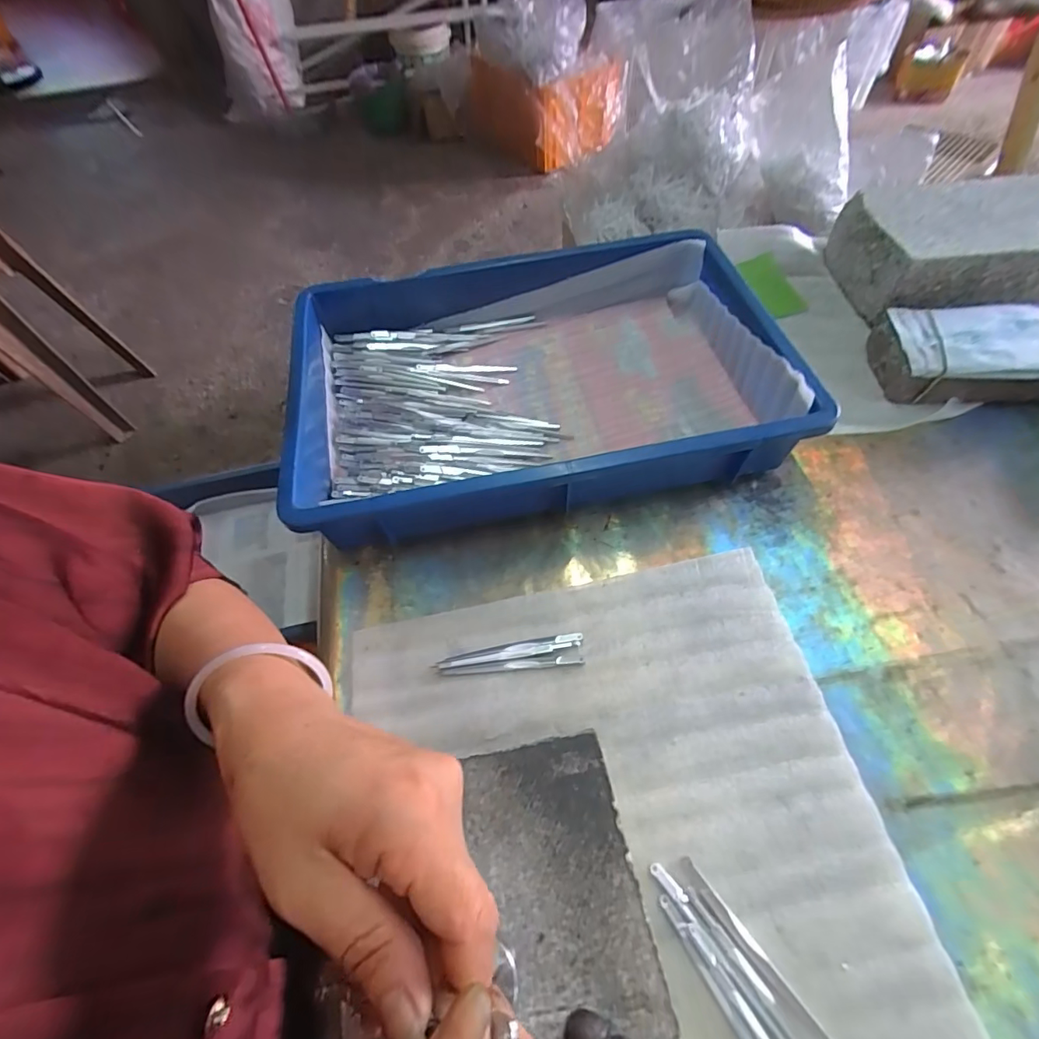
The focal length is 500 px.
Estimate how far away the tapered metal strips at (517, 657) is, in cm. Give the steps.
Opposite edges: (433, 667), (580, 648)
Actual size ≈ 10.9 cm
Size in the image = √((580 − 433)² + (667 − 648)²) = 148 px
Depth = focal length × actual size / size in the image = 500 × 10.9 / 148 = 36.8 cm
